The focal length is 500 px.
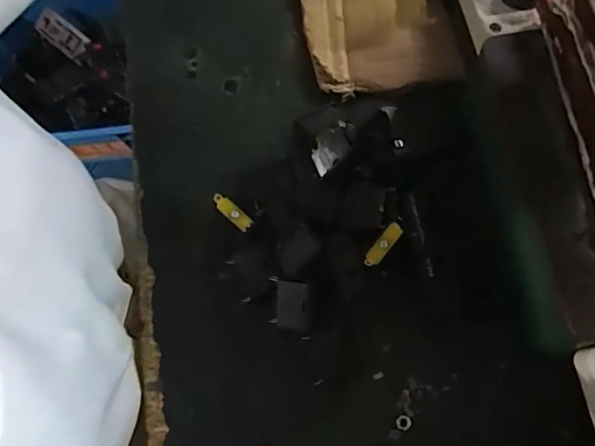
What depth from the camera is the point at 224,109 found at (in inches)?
15.17

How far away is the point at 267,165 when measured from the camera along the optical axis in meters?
0.35

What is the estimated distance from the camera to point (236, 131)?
37.6cm

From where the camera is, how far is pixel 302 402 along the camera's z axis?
298 millimetres

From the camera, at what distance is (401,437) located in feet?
0.94

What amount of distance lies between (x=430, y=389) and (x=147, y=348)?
179 mm

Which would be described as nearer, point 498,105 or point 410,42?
point 498,105

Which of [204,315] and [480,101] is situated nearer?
[480,101]

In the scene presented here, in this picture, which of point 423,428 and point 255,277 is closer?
point 423,428

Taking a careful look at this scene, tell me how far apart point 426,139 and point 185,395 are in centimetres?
22.1

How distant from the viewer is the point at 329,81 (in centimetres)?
37.5

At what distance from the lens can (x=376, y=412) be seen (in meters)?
0.29

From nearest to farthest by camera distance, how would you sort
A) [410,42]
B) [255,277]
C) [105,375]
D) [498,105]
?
[105,375] < [498,105] < [255,277] < [410,42]

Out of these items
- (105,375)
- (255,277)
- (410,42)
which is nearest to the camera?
(105,375)

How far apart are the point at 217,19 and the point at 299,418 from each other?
0.32 m

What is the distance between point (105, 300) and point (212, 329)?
7.6 centimetres

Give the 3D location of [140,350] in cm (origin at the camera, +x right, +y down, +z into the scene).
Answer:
(-9.4, 8.1, 33.1)

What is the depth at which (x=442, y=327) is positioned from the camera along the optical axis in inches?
11.89

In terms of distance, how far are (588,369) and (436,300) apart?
0.10 metres

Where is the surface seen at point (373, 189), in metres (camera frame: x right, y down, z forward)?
(0.051, -0.021, 0.319)

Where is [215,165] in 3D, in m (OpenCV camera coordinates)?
(-0.053, -0.039, 0.365)

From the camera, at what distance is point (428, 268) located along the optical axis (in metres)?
0.31

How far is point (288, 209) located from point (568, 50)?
19.5cm
